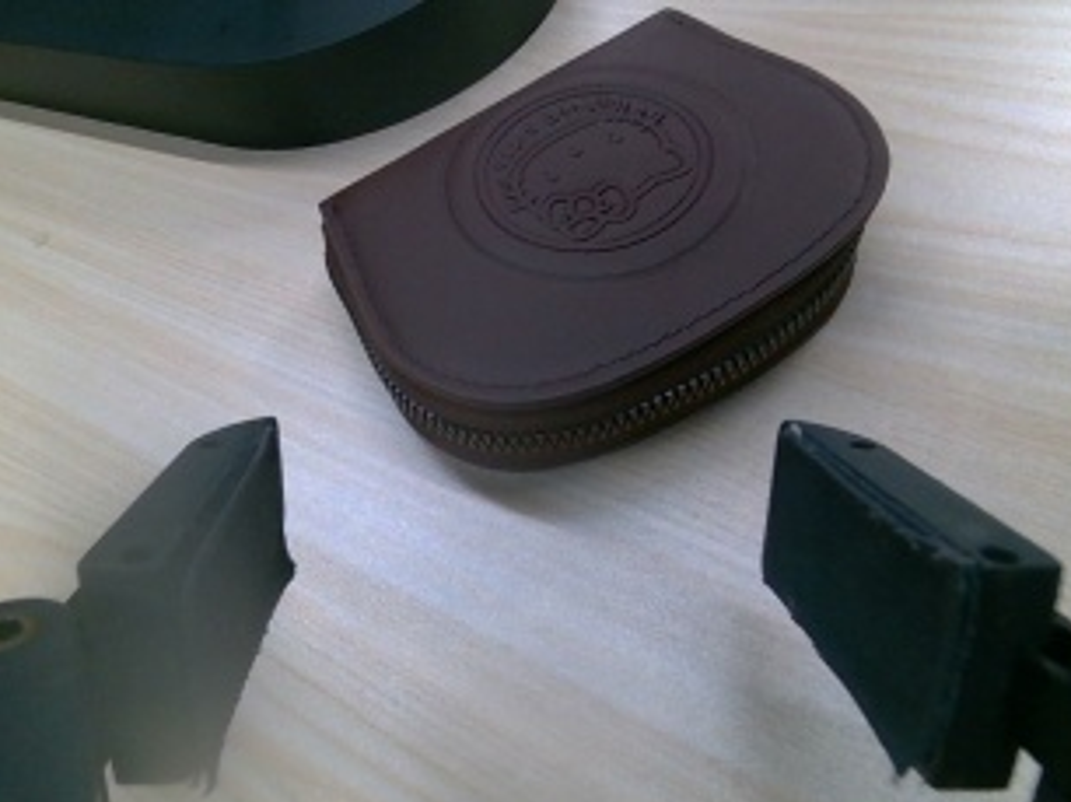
- what depth is the black tray at
Roughly is fine.
- About 204 mm from the camera.
- what depth is the brown zippered pouch at (589, 257) at
Roughly is fine.
- About 143 mm from the camera.
- The brown zippered pouch at (589, 257): how wide? Roughly is fine.
- About 108 mm across.
